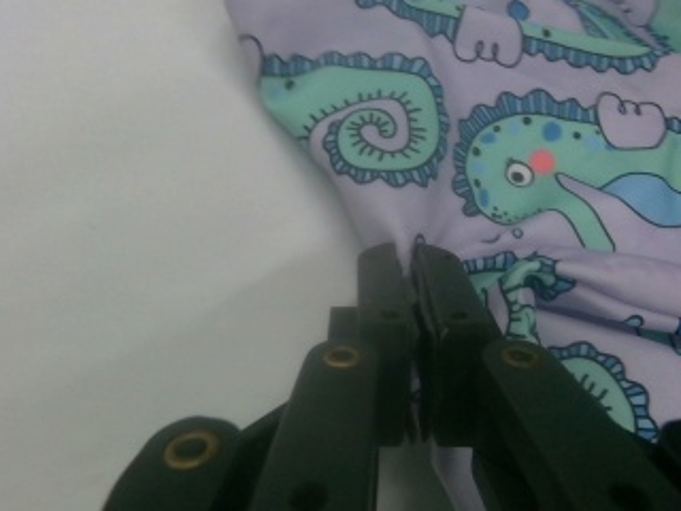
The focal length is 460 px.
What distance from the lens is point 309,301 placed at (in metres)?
0.107

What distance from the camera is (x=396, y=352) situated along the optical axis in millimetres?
75

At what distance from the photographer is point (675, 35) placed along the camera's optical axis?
0.562ft

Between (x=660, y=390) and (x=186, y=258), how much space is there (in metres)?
0.103

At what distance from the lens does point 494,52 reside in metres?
0.127

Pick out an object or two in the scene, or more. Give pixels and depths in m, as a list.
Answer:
- garment [569, 160]: 0.116 m

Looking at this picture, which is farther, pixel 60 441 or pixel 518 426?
pixel 60 441

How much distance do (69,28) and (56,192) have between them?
0.055 m

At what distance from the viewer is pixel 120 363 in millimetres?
95

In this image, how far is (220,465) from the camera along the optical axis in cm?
5.5

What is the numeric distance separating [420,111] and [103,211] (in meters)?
0.077

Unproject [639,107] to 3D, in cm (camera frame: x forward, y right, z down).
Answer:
(12.8, 8.6, -4.3)

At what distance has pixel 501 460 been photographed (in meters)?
0.064

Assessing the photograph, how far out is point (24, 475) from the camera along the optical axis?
3.32 inches

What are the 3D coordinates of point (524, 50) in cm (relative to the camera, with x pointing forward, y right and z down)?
(13.0, 5.3, -5.9)

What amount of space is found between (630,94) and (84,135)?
0.492 feet

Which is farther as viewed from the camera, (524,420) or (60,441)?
(60,441)

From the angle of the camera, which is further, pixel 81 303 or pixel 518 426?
pixel 81 303
